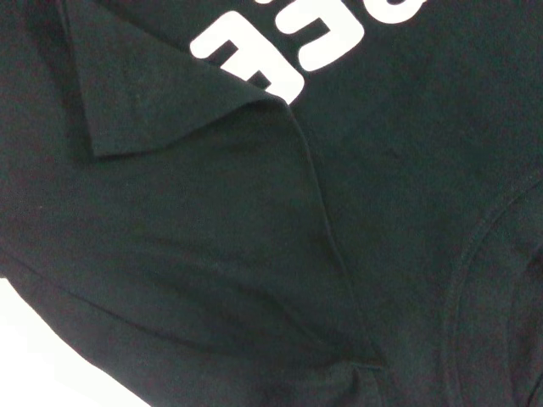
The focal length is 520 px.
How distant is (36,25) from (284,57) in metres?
0.12

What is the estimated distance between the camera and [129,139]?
9.52 inches

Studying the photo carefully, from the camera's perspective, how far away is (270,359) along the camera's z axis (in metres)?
0.23

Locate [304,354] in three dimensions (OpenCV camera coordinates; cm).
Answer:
(1.7, 6.5, 22.6)

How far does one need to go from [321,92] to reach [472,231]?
96 mm

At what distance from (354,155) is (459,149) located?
5.0cm

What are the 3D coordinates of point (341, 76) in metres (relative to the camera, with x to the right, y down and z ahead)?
(0.037, -0.064, 0.254)

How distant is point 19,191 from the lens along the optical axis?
0.776 feet

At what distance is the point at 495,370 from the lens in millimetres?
226

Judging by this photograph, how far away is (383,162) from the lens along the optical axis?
24.6 centimetres

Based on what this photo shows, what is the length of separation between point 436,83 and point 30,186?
198 mm

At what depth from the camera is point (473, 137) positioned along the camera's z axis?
249mm

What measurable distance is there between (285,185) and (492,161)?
0.10 metres

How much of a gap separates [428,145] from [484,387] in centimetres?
11.1

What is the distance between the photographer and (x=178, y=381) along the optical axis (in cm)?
22.2

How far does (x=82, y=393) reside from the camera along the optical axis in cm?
22.4

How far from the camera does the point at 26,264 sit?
0.23 metres

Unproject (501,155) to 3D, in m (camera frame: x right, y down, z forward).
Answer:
(0.112, -0.024, 0.248)
